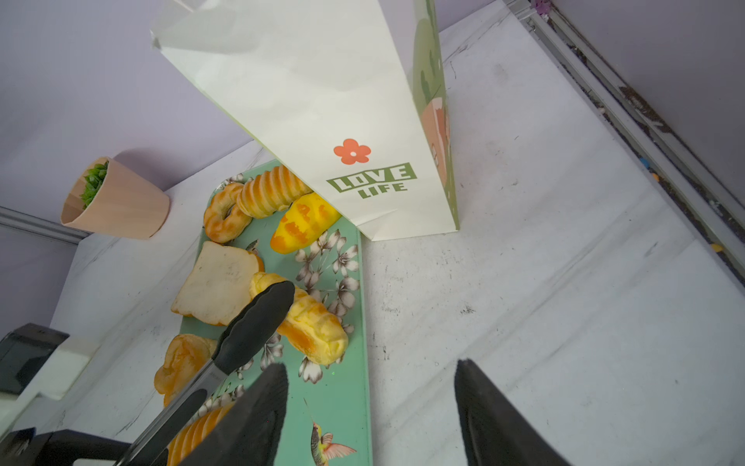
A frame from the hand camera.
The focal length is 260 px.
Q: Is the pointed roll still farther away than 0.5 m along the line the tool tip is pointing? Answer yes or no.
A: No.
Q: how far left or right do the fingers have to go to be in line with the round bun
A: 0.238 m left.
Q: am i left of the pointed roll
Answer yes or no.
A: No.
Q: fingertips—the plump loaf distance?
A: 0.191 m.
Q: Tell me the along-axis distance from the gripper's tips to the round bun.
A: 0.169 m.
